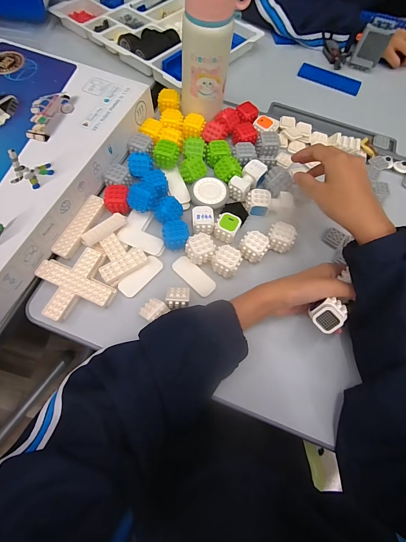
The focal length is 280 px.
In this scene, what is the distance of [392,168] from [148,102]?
0.439m

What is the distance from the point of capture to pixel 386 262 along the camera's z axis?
0.286 metres

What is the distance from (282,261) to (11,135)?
43.0 cm

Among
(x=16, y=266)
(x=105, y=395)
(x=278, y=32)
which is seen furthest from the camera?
(x=278, y=32)

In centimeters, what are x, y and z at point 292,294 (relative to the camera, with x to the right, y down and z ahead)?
(10.2, 2.7, 32.5)

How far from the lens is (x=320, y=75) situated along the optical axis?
60.3 cm

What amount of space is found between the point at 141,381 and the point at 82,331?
12.1 centimetres

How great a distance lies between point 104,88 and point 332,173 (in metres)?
0.368

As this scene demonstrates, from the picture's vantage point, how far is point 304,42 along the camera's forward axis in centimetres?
63.5

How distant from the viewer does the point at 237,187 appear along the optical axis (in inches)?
16.79

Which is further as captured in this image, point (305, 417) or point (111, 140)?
point (111, 140)

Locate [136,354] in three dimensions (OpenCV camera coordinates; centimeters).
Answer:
(-7.1, 8.9, 29.5)

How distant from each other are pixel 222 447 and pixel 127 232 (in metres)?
0.311

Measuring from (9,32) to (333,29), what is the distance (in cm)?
67.4

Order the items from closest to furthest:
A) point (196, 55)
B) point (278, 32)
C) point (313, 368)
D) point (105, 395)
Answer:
point (105, 395), point (313, 368), point (196, 55), point (278, 32)

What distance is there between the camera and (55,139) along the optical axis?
1.301 ft

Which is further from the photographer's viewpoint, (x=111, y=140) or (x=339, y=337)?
(x=111, y=140)

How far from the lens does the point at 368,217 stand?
0.305 m

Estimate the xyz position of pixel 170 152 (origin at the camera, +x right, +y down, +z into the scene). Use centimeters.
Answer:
(-5.0, -17.8, 42.4)

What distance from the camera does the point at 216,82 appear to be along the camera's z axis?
44.0 centimetres

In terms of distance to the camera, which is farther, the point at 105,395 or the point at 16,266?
the point at 16,266

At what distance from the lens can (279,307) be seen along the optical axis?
1.092 feet

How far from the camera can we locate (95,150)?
393 mm
